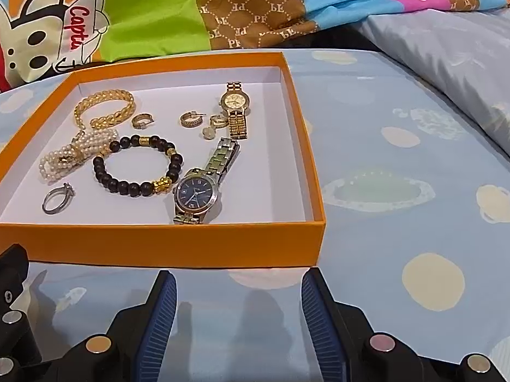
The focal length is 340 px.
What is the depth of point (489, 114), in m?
0.22
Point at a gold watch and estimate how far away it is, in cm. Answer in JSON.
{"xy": [234, 101], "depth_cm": 25.8}
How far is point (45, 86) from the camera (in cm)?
34.6
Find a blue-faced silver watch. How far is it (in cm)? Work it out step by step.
Position in the image: (195, 192)
Opposite edges: (188, 170), (219, 191)
Size in the image = sqrt((219 - 188)^2 + (191 - 170)^2) = 37 px
True size ≈ 2.1 cm
Depth = focal length * true size / size in the image = 340 * 2.1 / 37 = 19.3 cm
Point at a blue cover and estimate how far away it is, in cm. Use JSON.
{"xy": [455, 259], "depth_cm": 15.1}
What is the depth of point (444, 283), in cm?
14.2
